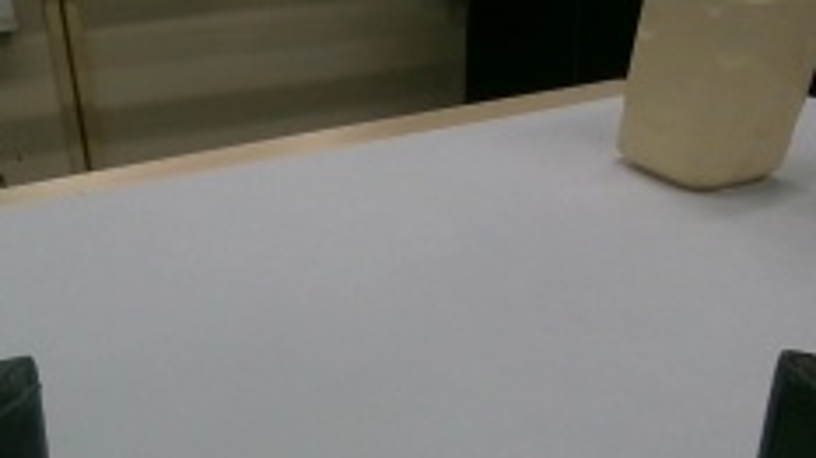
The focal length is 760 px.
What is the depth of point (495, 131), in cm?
56.2
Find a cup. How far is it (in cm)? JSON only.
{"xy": [730, 36], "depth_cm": 40.7}
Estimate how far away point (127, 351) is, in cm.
30.5
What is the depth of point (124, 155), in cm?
155.3
